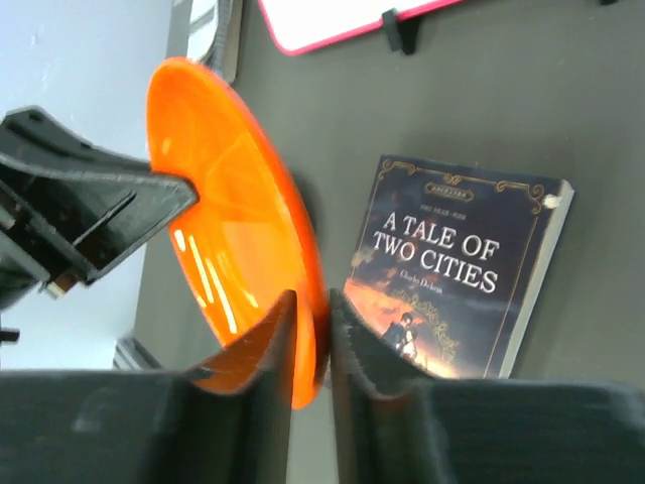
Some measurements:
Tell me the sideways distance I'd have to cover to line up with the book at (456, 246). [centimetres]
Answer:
From here, 9.6 cm right.
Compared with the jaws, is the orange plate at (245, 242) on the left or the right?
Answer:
Confirmed: left.
